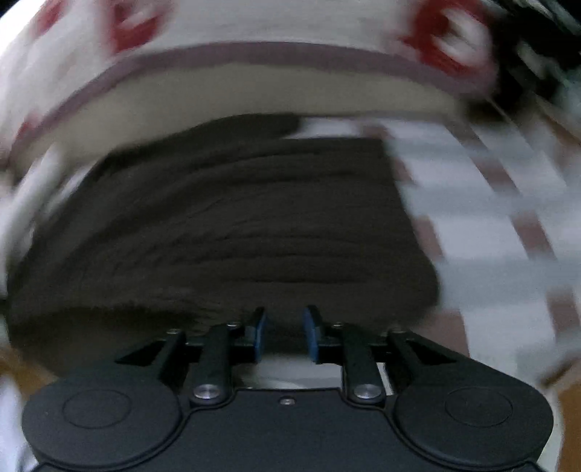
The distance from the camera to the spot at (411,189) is 29.6 cm.
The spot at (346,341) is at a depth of 8.3 cm.
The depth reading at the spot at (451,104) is 38.6 cm.
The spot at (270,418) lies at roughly 4.8 cm from the camera.
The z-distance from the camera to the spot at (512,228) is 22.5 cm.
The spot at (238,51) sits 40.4 cm from the camera.
